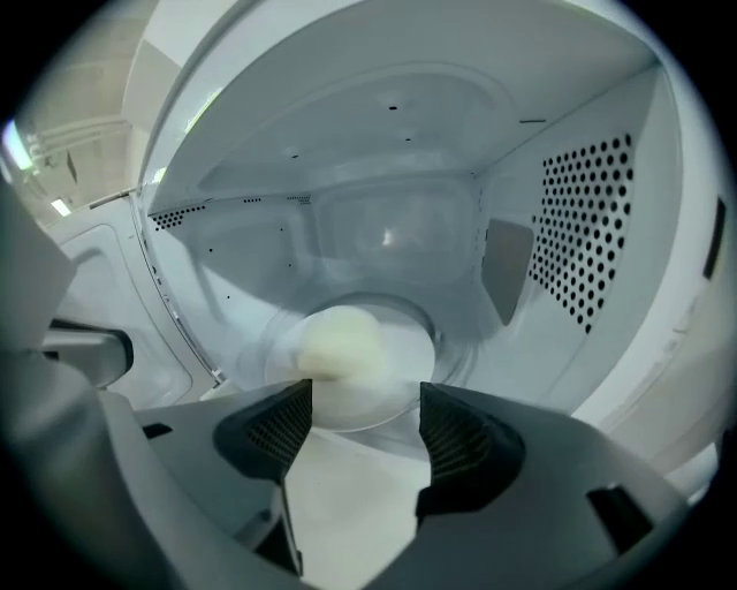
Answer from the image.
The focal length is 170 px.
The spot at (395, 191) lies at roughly 24.2 centimetres from the camera.
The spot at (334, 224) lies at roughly 30.1 centimetres from the camera.
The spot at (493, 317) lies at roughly 13.2 centimetres from the camera.
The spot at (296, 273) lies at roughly 30.7 centimetres from the camera.
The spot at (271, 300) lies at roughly 25.2 centimetres from the camera.
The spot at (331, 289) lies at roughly 30.4 centimetres from the camera.
